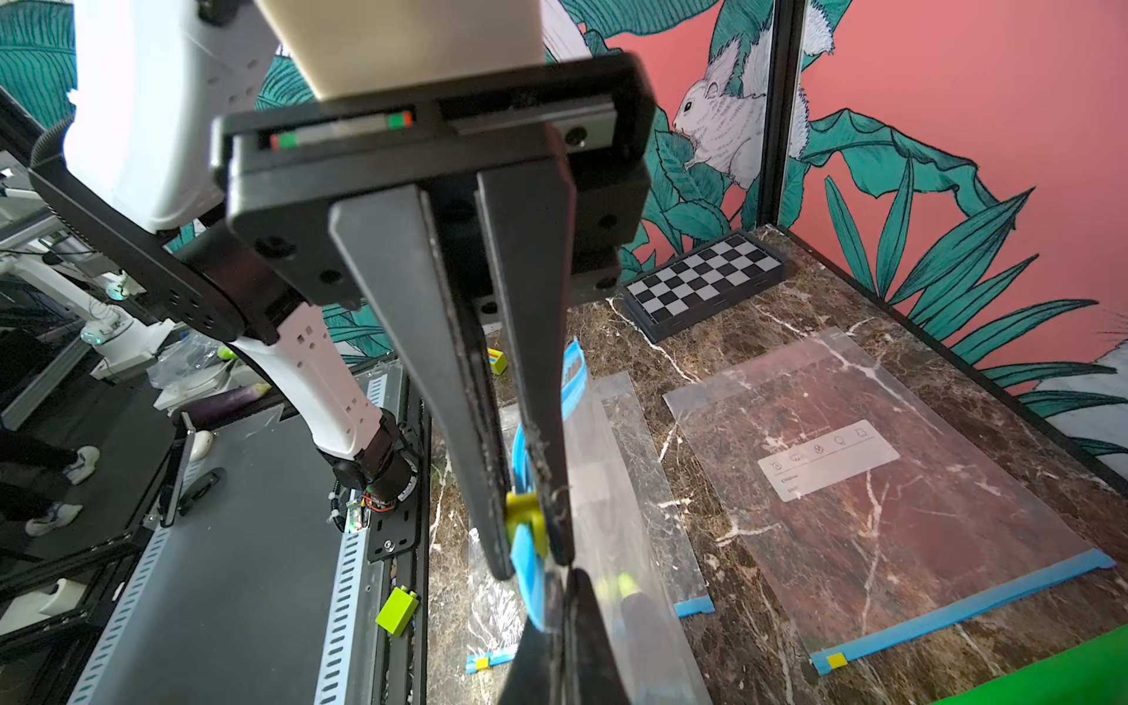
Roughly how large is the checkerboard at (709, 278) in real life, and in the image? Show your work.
Physical span ≈ 25.0 cm
Opposite edges: (632, 317), (769, 249)
Span in pixels = √((769 − 632)² + (317 − 249)²) = 153 px
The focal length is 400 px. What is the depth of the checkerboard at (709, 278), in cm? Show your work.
Depth = focal length × physical span ÷ span in pixels = 400 × 25.0 ÷ 153 = 65.4 cm
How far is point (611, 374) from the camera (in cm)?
62.8
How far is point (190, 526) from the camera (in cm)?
65.5
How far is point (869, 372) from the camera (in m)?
0.51
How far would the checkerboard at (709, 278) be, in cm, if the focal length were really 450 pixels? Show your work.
Depth = focal length × physical span ÷ span in pixels = 450 × 25.0 ÷ 153 = 73.5 cm
